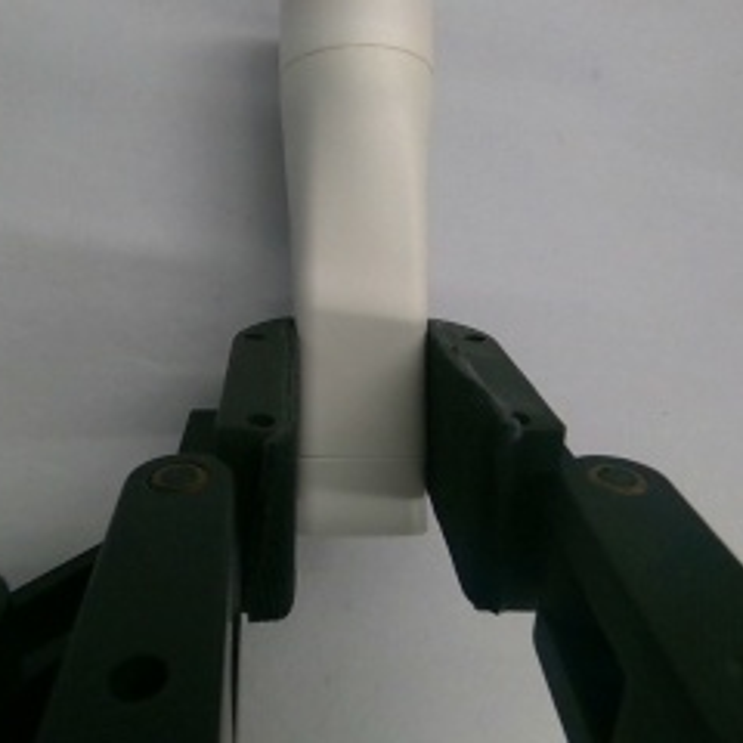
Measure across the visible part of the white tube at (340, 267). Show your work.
Physical size ≈ 1.9 cm
Edge pixels: (295, 267), (425, 267)
Size in pixels = 425 − 295 = 130 px
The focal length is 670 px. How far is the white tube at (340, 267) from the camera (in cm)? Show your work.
Distance = focal length × physical size / size in pixels = 670 × 1.9 / 130 = 9.8 cm
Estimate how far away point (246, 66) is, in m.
0.122
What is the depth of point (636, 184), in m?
0.157
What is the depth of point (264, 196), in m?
0.123
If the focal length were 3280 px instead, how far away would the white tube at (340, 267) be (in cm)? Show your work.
Distance = focal length × physical size / size in pixels = 3280 × 1.9 / 130 = 47.9 cm
